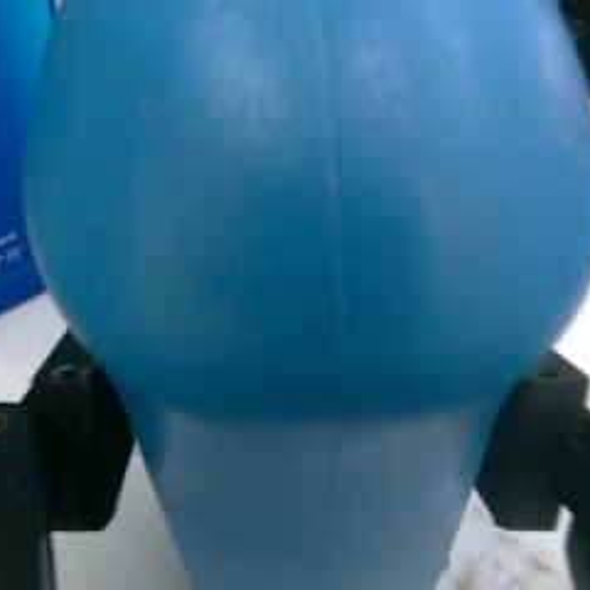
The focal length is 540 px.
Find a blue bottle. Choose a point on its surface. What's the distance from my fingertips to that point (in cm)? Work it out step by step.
Where the fingertips would meet: pixel (274, 325), depth ~ 11.2 cm
Blue bottle: pixel (315, 173), depth ~ 4.6 cm
Ahead = object depth - fingertip depth = 4.6 - 11.2 = -6.6 cm
Right of the fingertips ~ -0.2 cm
Down from the fingertips ~ -1.7 cm
Distance = sqrt(ahead**2 + right**2 + down**2) = sqrt((-6.6)**2 + (-0.2)**2 + (-1.7)**2) = 6.8 cm
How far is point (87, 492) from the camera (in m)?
0.08
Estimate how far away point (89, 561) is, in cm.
17.5
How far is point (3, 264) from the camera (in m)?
0.24
